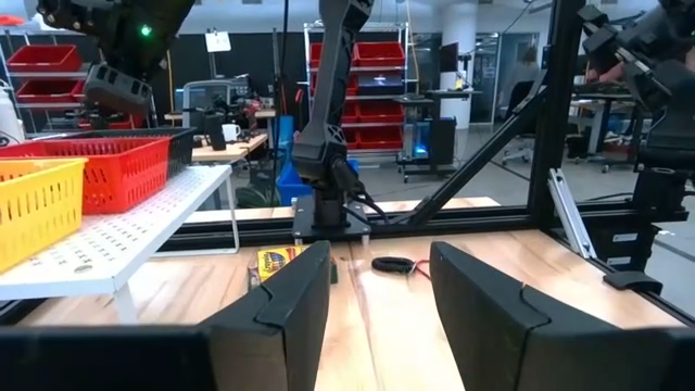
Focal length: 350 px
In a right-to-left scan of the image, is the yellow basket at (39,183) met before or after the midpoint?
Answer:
after
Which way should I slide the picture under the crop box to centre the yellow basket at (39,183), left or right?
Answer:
right
